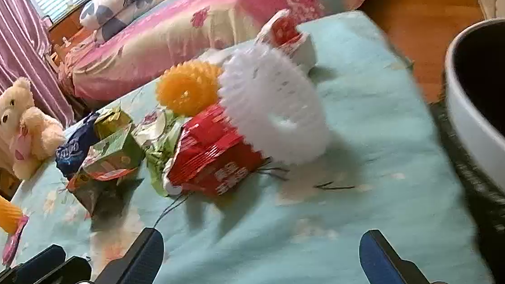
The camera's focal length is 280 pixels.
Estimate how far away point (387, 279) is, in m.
0.082
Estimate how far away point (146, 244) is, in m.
0.095
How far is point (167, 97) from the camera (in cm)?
23.2
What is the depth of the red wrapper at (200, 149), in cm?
19.0
